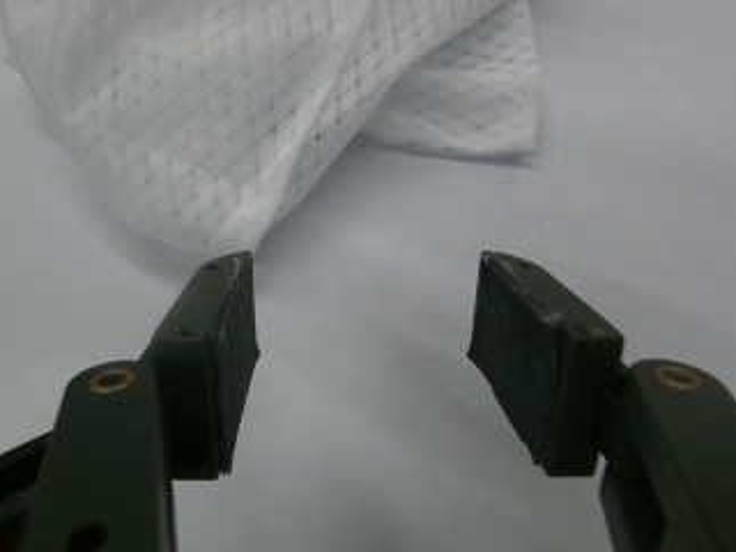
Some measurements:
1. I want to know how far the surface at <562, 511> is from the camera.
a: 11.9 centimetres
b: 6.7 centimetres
a
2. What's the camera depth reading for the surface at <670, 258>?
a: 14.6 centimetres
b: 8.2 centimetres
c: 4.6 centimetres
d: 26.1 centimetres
a
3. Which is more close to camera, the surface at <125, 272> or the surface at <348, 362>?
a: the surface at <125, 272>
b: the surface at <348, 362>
b
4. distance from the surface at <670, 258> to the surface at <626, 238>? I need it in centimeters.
1.2 centimetres
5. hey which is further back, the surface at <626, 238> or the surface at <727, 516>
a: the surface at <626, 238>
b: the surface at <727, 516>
a
